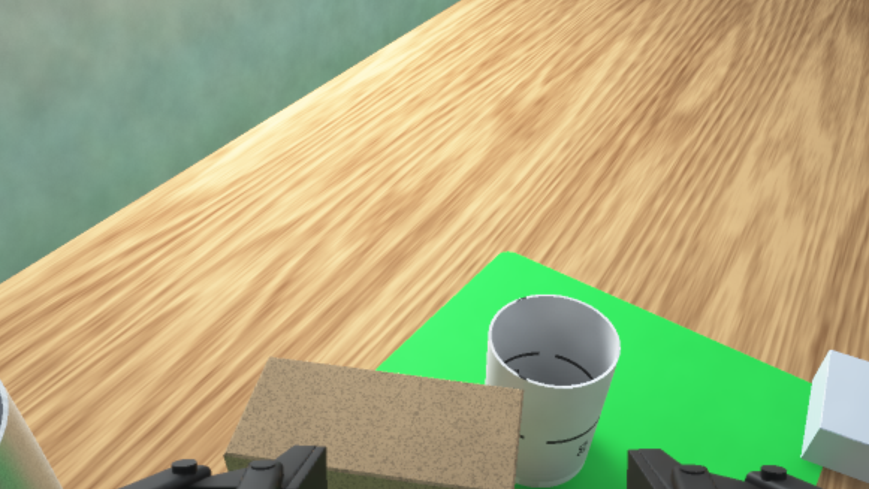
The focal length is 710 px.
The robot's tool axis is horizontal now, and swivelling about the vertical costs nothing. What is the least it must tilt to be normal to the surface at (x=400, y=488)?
1°
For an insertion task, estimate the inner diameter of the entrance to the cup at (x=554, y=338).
59 mm
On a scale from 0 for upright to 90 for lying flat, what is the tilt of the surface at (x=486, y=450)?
90°
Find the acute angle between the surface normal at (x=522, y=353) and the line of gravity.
88°
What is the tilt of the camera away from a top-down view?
52°
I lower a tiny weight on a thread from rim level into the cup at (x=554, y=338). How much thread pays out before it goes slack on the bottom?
78 mm
